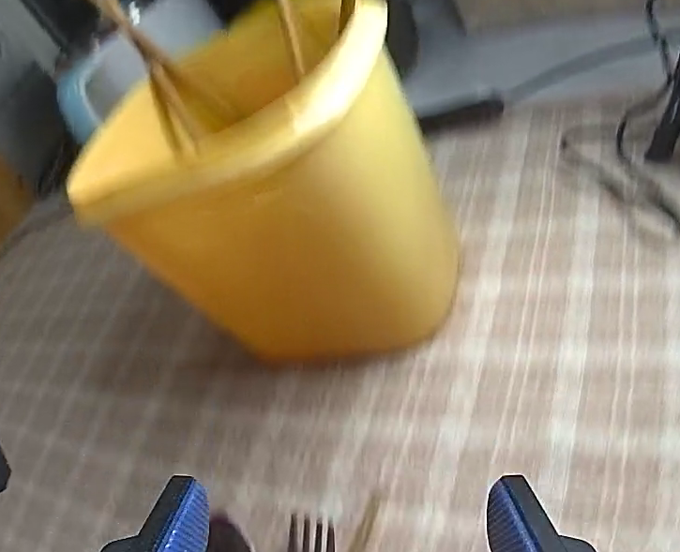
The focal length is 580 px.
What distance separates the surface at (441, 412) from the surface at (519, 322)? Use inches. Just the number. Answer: 2
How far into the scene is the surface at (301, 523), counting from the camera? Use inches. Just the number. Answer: 10
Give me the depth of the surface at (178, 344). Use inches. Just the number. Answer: 14
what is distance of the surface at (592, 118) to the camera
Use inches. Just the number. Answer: 13
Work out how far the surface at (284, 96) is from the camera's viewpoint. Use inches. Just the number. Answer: 11
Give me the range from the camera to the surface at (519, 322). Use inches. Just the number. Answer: 10
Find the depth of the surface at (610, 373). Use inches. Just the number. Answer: 9
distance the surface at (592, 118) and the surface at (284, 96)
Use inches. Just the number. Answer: 7
